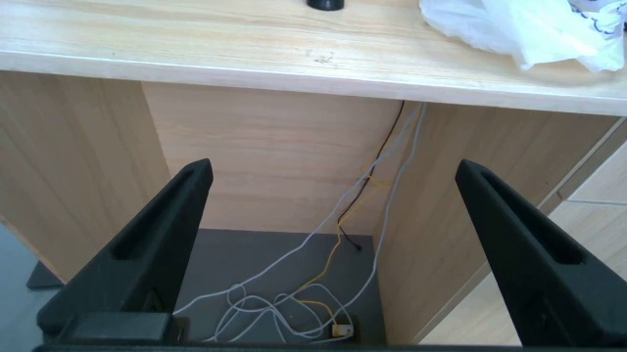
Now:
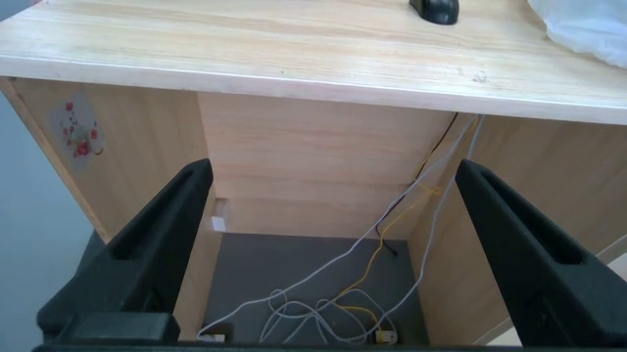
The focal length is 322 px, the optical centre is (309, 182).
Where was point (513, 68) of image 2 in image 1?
[374, 50]
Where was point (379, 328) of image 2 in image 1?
[334, 321]
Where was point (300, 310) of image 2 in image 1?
[257, 304]
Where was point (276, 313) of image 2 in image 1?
[234, 307]
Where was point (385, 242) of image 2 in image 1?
[348, 236]
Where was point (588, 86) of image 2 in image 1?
[445, 67]
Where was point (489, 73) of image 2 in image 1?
[344, 55]
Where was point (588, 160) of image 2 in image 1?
[500, 148]
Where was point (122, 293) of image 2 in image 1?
on the gripper
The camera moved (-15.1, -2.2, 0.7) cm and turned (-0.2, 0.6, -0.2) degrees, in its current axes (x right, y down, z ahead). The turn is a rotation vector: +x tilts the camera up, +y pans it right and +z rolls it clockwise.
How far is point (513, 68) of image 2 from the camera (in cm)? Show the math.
In image 1: (374, 50)
Lens distortion: small
Without the rotation = (374, 50) rotated by (0.2, -0.6, 0.2) degrees = (371, 49)
Shift in x = 371 - 513 = -142 px
Pixels from centre = 371 - 309 = 62 px
Depth = (focal length * move right - pixels from centre * move ahead) / shift = (322 * (-15.1) - 62 * 0.7) / (-142) = (-4862.2 - 43.4) / (-142) = -4905.6 / (-142) = 34.5 cm
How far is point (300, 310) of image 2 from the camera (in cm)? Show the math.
In image 1: (257, 304)
Lens distortion: small
Without the rotation = (257, 304) rotated by (0.2, -0.6, 0.2) degrees = (253, 303)
Shift in x = 253 - 300 = -47 px
Pixels from centre = 253 - 309 = -56 px
Depth = (focal length * move right - pixels from centre * move ahead) / shift = (322 * (-15.1) - (-56) * 0.7) / (-47) = (-4862.2 - (-39.2)) / (-47) = -4823 / (-47) = 102.6 cm
